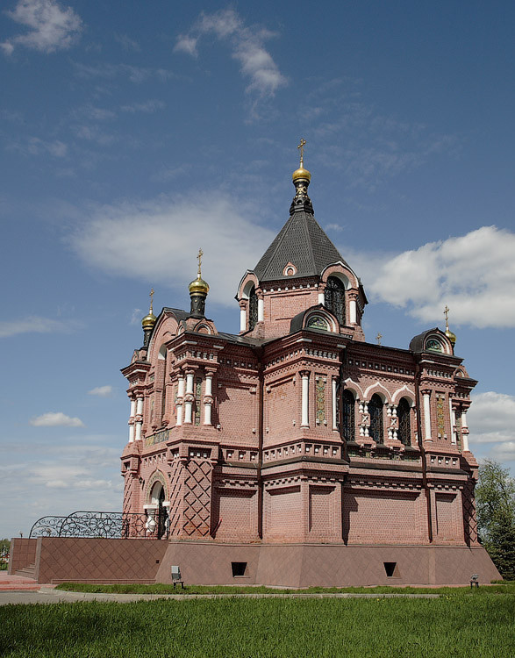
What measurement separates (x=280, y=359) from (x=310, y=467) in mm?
3519

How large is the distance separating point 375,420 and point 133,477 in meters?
8.19

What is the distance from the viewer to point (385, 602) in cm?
1250

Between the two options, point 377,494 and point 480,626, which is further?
point 377,494

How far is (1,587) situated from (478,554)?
547 inches

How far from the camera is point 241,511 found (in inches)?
747

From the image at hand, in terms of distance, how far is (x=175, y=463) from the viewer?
18672mm

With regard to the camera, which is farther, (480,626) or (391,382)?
(391,382)

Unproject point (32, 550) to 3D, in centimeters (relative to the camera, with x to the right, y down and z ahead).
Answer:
(-651, 642, 1920)

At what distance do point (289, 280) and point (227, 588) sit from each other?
1030 centimetres

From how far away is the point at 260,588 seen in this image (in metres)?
16.0

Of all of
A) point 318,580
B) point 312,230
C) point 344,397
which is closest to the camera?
point 318,580

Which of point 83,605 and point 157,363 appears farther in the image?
point 157,363

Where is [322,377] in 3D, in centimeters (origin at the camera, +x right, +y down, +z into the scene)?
(184, 138, 1880)

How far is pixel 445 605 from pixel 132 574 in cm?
879

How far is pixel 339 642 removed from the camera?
27.2 feet

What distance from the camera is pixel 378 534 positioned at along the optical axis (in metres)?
19.1

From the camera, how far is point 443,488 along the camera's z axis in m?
20.3

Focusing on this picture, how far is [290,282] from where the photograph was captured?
22.1 m

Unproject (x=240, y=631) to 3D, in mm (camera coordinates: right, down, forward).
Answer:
(-226, 4099, 8984)

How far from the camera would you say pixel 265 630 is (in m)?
9.12

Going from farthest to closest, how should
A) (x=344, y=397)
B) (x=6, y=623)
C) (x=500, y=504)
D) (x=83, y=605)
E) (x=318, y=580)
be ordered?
(x=500, y=504) > (x=344, y=397) > (x=318, y=580) > (x=83, y=605) > (x=6, y=623)

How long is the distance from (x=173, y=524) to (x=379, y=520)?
599cm
